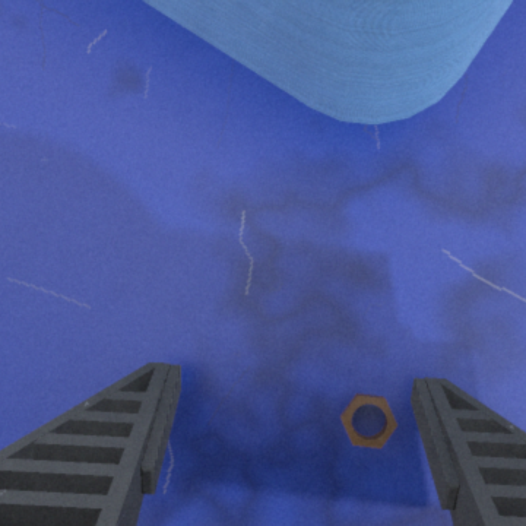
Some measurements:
In the camera picture, the vertical way to aim at the point at x=329, y=212 is up.
In the camera picture, the vertical way to aim at the point at x=402, y=138 is up.
To center on the nut seen at x=380, y=436, the arm must translate right.
According to the wrist camera, the nut seen at x=380, y=436 sits relative to the claw's center line at 0.3 inches down.
Relative to the end effector, the point at x=402, y=138 falls on the right.
